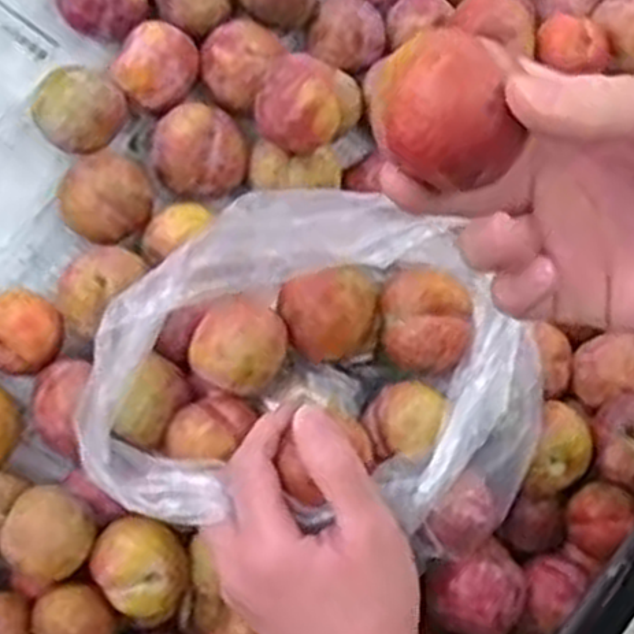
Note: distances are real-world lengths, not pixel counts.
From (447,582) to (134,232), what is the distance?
0.242 meters

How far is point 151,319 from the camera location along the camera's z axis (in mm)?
476

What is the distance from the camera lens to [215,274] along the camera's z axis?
487 mm

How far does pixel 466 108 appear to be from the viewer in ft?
1.083

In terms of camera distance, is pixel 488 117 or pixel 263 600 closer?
pixel 488 117

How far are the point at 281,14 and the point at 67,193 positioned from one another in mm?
148

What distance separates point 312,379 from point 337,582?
0.356 feet

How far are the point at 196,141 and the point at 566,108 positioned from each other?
30.0 centimetres

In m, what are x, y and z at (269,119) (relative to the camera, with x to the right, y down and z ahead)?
(-0.023, -0.099, 0.581)

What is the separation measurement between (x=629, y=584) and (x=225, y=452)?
0.658 ft

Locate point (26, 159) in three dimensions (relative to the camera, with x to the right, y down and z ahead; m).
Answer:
(-0.150, -0.080, 0.613)

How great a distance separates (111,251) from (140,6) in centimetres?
12.9

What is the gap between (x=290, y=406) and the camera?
503 millimetres

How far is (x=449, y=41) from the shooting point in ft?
1.097

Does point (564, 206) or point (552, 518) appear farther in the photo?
point (552, 518)

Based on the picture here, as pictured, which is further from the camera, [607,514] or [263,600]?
[607,514]

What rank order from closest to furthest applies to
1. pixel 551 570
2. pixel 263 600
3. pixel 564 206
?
1. pixel 564 206
2. pixel 263 600
3. pixel 551 570

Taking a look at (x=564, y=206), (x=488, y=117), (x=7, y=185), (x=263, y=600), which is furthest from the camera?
(x=7, y=185)

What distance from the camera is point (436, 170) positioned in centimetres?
33.9

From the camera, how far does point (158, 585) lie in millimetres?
511

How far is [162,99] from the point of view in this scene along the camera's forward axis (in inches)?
23.67

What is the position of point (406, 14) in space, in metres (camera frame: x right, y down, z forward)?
(0.051, -0.168, 0.636)

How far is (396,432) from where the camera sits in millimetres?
512
